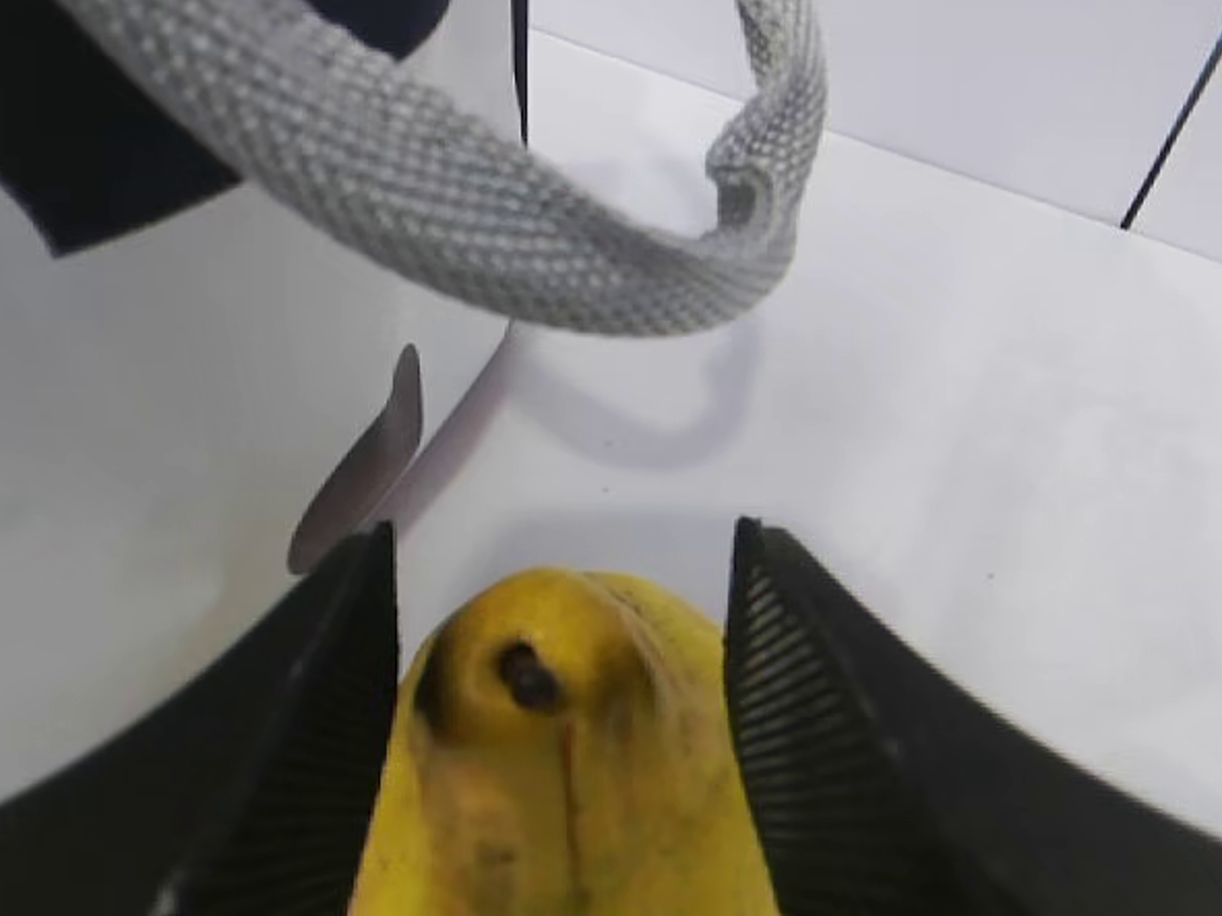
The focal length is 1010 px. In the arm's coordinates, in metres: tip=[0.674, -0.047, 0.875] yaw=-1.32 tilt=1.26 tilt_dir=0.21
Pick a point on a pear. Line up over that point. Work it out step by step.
Pear: at (567, 749)
Going straight down, the gripper lands at: (556, 616)
Offset right in the picture ≈ 0.003 m
Offset up in the picture ≈ -0.013 m
Picture right, in the arm's axes = (cos(yaw), sin(yaw)) = (cos(-1.32), sin(-1.32)) = (0.248, -0.969)
Picture up, in the arm's axes = (-sin(yaw), cos(yaw)) = (0.969, 0.248)
Move = offset right · picture right + offset up · picture up = 0.003 · (0.248, -0.969) + (-0.013) · (0.969, 0.248) = (-0.012, -0.006) m
New position = tip + move = (0.674, -0.047) + (-0.012, -0.006) = (0.662, -0.053) m
Length of the move = √((-0.012)² + (-0.006)²) = 0.013 m
Already lined up (within 0.02 m)? 0.013 < 0.02, so yes
